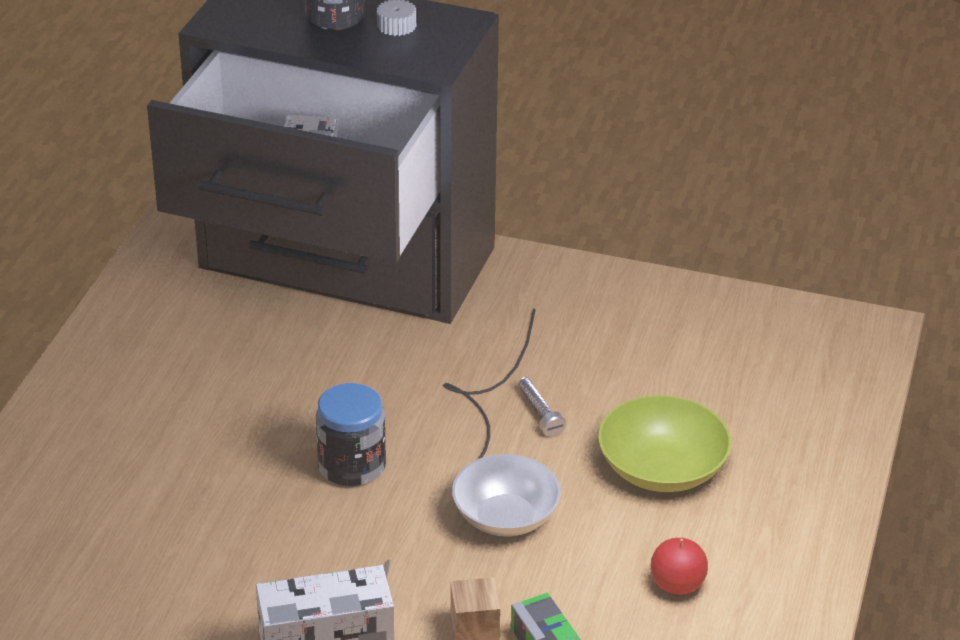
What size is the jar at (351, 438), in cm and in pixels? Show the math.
Physical span ≈ 11.6 cm
Opposite edges: (351, 383), (351, 485)
Span in pixels = 485 - 383 = 102 px
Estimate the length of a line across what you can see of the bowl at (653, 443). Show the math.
Physical span ≈ 14.9 cm
Opposite edges: (600, 443), (730, 443)
Span in pixels = 730 - 600 = 130 px
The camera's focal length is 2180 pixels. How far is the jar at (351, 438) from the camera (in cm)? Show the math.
Depth = focal length · physical span / span in pixels = 2180 · 11.6 / 102 = 247.9 cm
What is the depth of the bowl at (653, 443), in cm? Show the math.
Depth = focal length · physical span / span in pixels = 2180 · 14.9 / 130 = 249.9 cm
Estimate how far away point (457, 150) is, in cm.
259.3
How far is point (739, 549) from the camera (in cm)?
242.2
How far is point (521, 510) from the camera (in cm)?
246.1
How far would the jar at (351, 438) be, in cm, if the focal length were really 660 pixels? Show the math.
Depth = focal length · physical span / span in pixels = 660 · 11.6 / 102 = 75.1 cm
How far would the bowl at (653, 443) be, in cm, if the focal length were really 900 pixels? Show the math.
Depth = focal length · physical span / span in pixels = 900 · 14.9 / 130 = 103.2 cm
